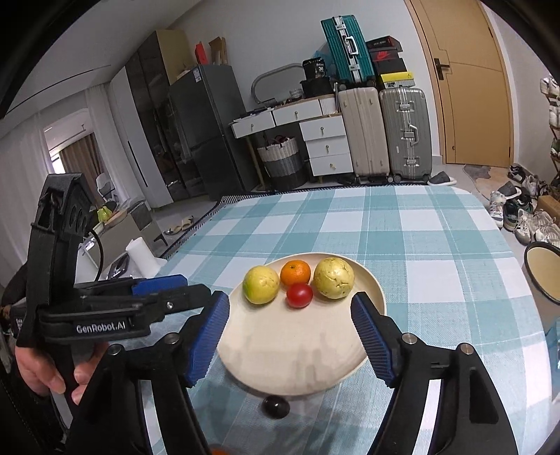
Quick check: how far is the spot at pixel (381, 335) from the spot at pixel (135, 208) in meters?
1.793 m.
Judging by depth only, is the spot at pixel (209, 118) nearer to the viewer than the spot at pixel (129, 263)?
No.
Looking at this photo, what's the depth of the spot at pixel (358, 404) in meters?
0.144 m.
